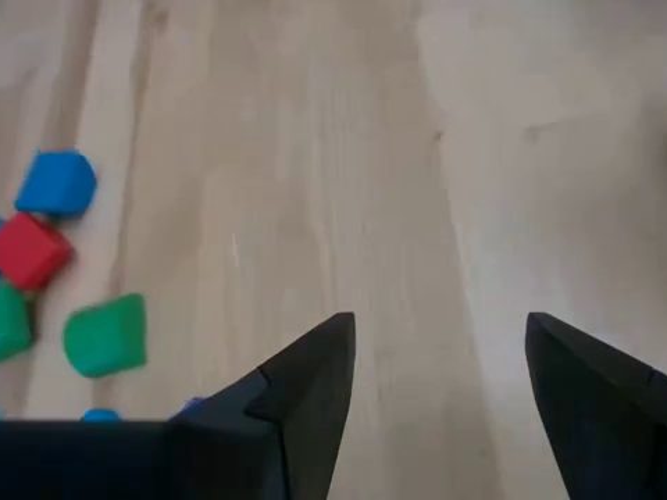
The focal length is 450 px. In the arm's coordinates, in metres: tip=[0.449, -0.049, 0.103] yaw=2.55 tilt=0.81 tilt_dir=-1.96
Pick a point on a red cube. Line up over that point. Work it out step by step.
Red cube: at (27, 249)
Spot straight below the gripper: (468, 388)
Gap right in the picture ≈ -0.235 m
Gap up in the picture ≈ 0.073 m
Picture right, in the arm's axes = (cos(yaw), sin(yaw)) = (cos(2.55), sin(2.55)) = (-0.830, 0.558)
Picture up, in the arm's axes = (-sin(yaw), cos(yaw)) = (-0.558, -0.830)
Move = gap right × picture right + gap up × picture up = -0.235 × (-0.830, 0.558) + 0.073 × (-0.558, -0.830) = (0.154, -0.192) m
Goal = tip + move = (0.449, -0.049) + (0.154, -0.192) = (0.603, -0.241) m
Distance to move = √(0.154² + (-0.192)²) = 0.246 m
Already lined up (within 0.02 m)? 0.246 ≥ 0.02, so no
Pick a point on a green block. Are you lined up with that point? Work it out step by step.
Green block: at (104, 335)
Spot straight below the gripper: (468, 388)
Gap right in the picture ≈ -0.176 m
Gap up in the picture ≈ 0.025 m
Picture right, in the arm's axes = (cos(yaw), sin(yaw)) = (cos(2.55), sin(2.55)) = (-0.830, 0.558)
Picture up, in the arm's axes = (-sin(yaw), cos(yaw)) = (-0.558, -0.830)
Move = gap right × picture right + gap up × picture up = -0.176 × (-0.830, 0.558) + 0.025 × (-0.558, -0.830) = (0.132, -0.119) m
Goal = tip + move = (0.449, -0.049) + (0.132, -0.119) = (0.581, -0.168) m
Distance to move = √(0.132² + (-0.119)²) = 0.178 m
Lined up (within 0.02 m)? 0.178 ≥ 0.02, so no
